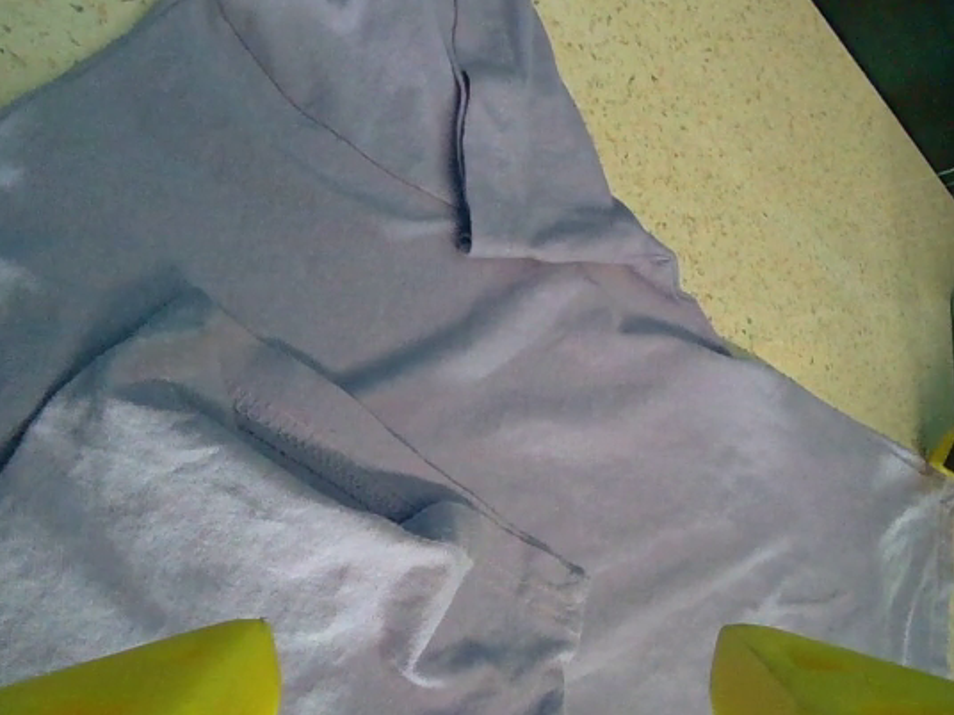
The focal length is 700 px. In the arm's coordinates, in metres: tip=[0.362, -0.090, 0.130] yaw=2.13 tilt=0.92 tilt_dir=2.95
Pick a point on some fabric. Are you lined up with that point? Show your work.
Fabric: at (360, 160)
Going straight down, the gripper lands at: (200, 585)
Error right in the picture ≈ 0.042 m
Error up in the picture ≈ 0.132 m
Picture right, in the arm's axes = (cos(yaw), sin(yaw)) = (cos(2.13), sin(2.13)) = (-0.531, 0.848)
Picture up, in the arm's axes = (-sin(yaw), cos(yaw)) = (-0.848, -0.531)
Move = error right × picture right + error up × picture up = 0.042 × (-0.531, 0.848) + 0.132 × (-0.848, -0.531) = (-0.134, -0.034) m
Goal = tip + move = (0.362, -0.090) + (-0.134, -0.034) = (0.228, -0.124) m
Distance to move = √((-0.134)² + (-0.034)²) = 0.138 m
Lined up (within 0.02 m)? 0.138 ≥ 0.02, so no
